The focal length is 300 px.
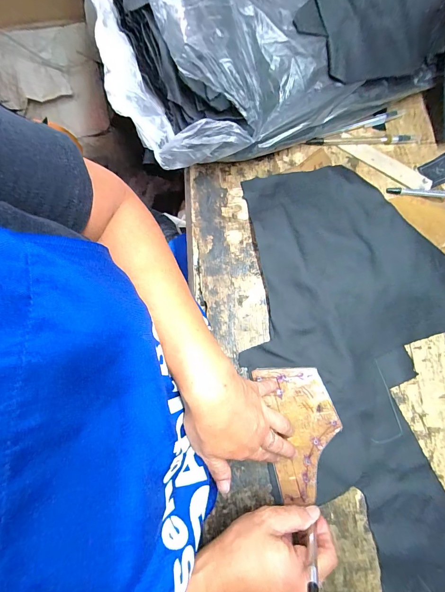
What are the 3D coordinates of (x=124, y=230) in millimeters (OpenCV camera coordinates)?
(-85, -57, 266)

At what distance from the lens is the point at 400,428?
33.4 centimetres

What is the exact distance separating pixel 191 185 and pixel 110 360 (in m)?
0.30

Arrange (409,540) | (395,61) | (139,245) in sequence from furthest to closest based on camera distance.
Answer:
(395,61) → (409,540) → (139,245)

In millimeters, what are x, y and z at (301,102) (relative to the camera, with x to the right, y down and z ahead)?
(90, -220, 346)

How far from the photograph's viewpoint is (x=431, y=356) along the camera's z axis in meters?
0.35

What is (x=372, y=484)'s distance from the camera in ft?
1.05

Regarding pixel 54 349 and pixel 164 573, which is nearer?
pixel 54 349

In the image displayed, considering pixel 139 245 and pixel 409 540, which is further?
pixel 409 540

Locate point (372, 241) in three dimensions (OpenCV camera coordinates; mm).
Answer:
(179, -65, 360)

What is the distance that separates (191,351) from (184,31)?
32.0 centimetres

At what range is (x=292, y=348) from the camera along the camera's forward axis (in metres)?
0.35

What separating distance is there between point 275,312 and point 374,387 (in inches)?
5.50

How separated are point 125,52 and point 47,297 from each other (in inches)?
16.07

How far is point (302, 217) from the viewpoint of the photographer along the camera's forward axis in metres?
0.38

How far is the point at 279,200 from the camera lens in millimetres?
385

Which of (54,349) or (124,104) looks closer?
(54,349)

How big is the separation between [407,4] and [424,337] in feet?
1.19

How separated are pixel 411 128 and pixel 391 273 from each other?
0.710ft

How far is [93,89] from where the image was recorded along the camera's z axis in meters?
0.93

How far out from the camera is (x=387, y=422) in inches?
13.13

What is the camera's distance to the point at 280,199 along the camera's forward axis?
1.261 ft

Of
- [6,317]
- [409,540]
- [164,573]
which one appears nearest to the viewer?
[6,317]
